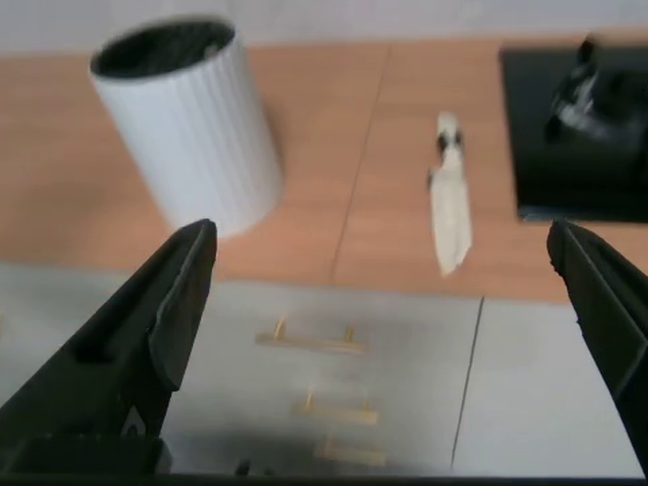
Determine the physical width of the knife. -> 1.7 inches
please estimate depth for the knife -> 19.7 inches
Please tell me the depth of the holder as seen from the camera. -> 15.6 inches
